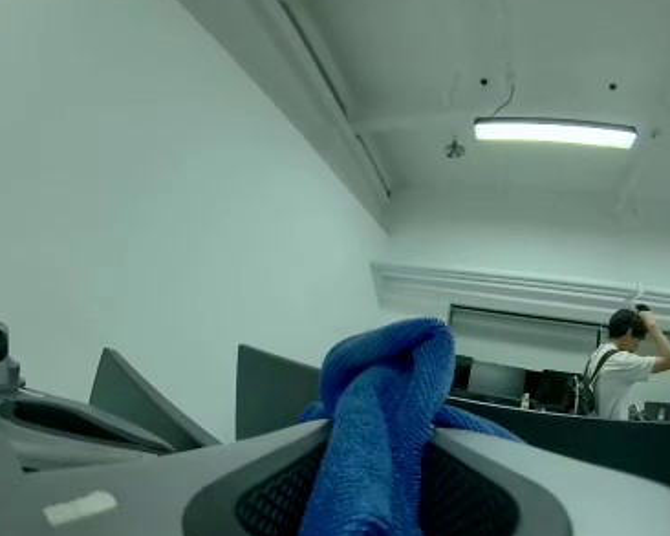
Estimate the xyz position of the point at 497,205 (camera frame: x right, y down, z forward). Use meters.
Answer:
(1.847, -0.761, 2.832)

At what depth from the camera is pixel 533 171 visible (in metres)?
2.433

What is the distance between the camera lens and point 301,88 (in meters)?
2.277

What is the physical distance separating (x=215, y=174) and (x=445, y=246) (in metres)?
2.481

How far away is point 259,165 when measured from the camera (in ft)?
5.600

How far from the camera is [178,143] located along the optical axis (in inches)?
49.46

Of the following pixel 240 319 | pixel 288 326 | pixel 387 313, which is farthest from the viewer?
pixel 387 313

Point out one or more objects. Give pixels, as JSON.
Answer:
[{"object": "blue cloth", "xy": [368, 469]}]

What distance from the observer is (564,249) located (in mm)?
2288

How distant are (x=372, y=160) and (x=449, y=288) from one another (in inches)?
70.09

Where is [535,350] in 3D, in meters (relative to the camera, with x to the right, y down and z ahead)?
(2.168, 0.892, 2.436)

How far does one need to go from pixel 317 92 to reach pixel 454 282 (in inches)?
90.86

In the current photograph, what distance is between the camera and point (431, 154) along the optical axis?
2.934 meters

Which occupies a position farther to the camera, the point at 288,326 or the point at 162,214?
the point at 288,326

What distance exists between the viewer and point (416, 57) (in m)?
1.988

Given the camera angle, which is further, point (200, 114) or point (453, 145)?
point (453, 145)

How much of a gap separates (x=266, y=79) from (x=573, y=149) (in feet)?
9.267

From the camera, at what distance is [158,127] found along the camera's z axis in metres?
1.154
